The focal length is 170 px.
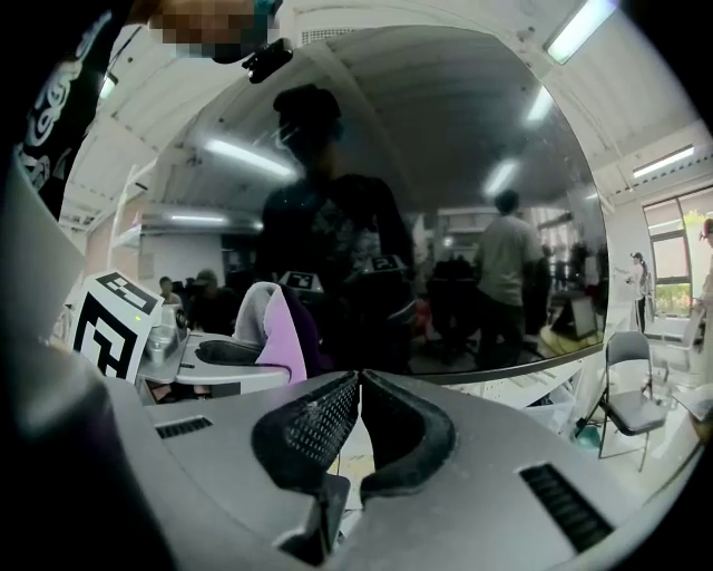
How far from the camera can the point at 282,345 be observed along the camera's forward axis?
0.494 ft

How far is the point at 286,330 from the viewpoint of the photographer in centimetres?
15.6

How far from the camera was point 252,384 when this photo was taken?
0.377ft

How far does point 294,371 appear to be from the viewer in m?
0.146

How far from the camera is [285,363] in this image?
14.6 centimetres
